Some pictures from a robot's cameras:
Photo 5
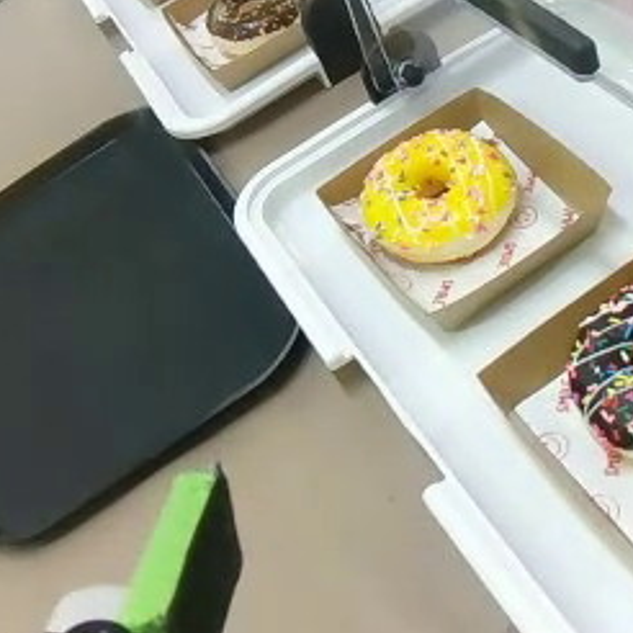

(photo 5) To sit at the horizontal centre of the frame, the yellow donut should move left.
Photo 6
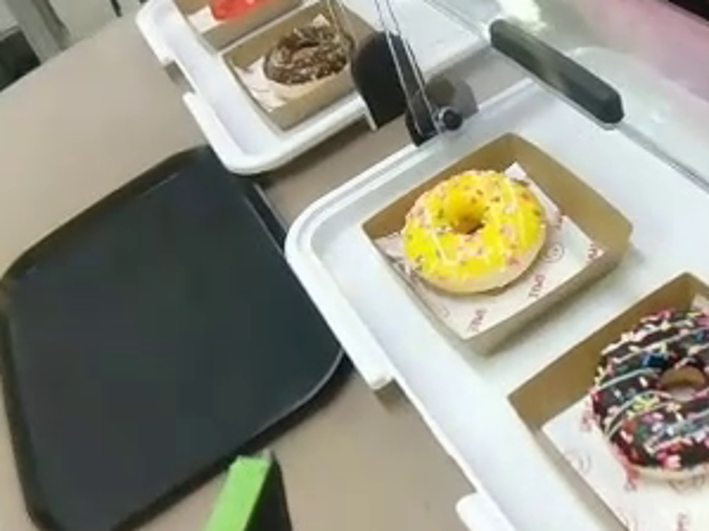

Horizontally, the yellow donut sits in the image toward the right.
